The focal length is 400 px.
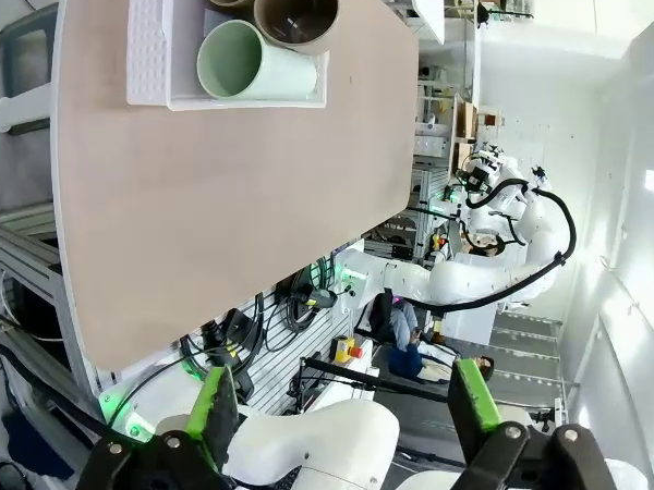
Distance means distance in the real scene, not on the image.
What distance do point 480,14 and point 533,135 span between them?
205.9cm

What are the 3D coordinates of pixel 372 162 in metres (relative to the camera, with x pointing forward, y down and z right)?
(0.932, -0.198, 0.108)

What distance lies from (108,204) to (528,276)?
1120 mm

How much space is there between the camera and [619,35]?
347.2 centimetres

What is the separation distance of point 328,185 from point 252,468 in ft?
1.656

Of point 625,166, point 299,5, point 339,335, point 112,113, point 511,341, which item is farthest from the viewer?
point 511,341

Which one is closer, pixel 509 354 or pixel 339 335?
pixel 339 335

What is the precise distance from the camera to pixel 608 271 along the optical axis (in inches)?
143.73

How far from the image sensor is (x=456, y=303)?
1.132m

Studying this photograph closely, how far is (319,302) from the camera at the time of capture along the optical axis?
1032mm

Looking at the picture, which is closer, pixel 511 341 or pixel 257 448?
pixel 257 448

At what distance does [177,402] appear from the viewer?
0.560 metres

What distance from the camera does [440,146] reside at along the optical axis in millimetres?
3159

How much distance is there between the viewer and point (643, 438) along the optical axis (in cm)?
205.6

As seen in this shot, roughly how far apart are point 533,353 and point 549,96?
346.8 cm

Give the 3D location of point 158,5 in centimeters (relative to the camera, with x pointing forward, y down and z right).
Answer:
(26.4, -19.8, -14.0)

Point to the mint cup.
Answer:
[250, 64]

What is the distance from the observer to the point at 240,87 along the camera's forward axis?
42.3 centimetres

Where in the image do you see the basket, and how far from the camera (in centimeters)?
[148,50], 28.3 centimeters
